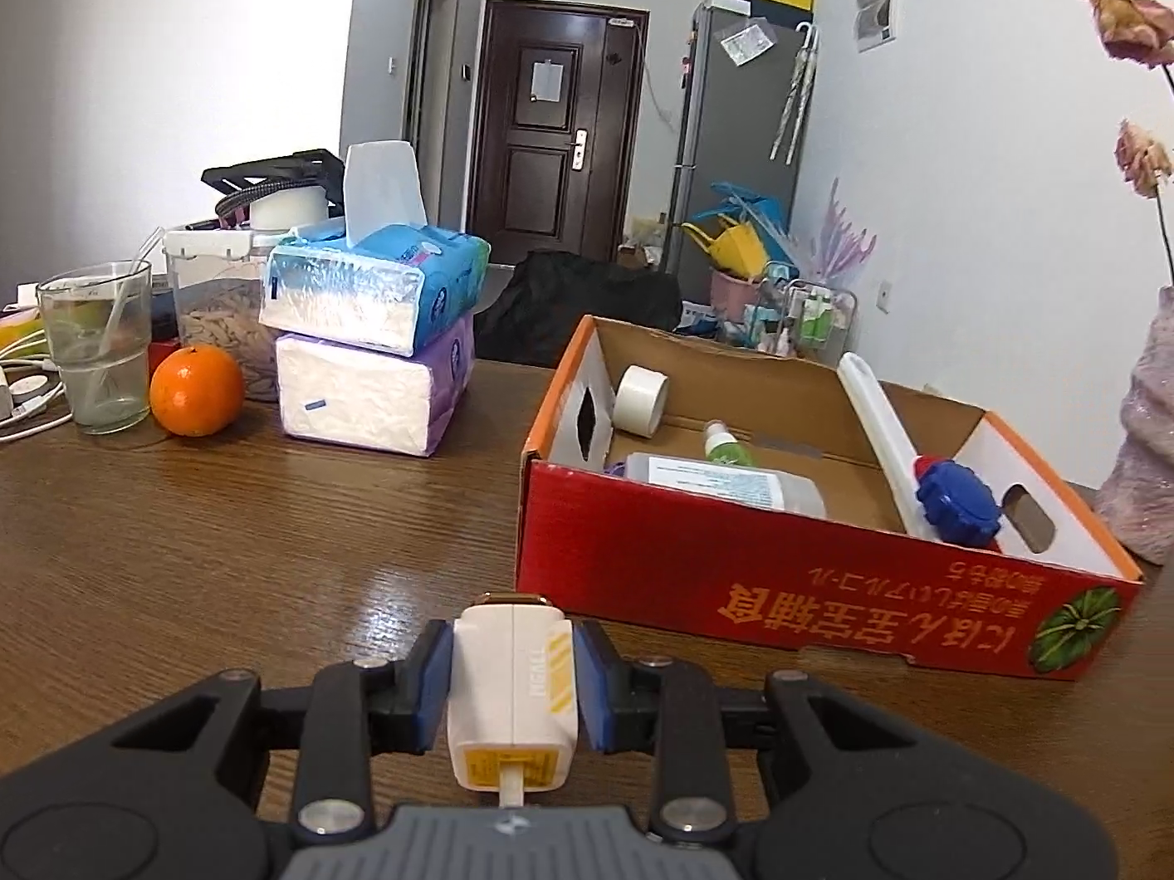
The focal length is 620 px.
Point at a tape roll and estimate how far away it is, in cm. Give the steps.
Pixel: (642, 398)
Opposite edges: (630, 434), (649, 370)
Apparent size = √((649 - 630)² + (434 - 370)²) = 67 px
Real size ≈ 4.4 cm
Distance = focal length × real size / apparent size = 620 × 4.4 / 67 = 40.7 cm
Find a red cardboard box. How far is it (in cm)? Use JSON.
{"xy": [767, 586], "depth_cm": 23.3}
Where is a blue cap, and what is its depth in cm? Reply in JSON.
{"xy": [956, 502], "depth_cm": 25.6}
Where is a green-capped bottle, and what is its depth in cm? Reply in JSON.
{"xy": [728, 445], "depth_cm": 35.7}
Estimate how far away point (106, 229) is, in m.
2.518
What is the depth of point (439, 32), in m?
3.135
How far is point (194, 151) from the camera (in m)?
2.278
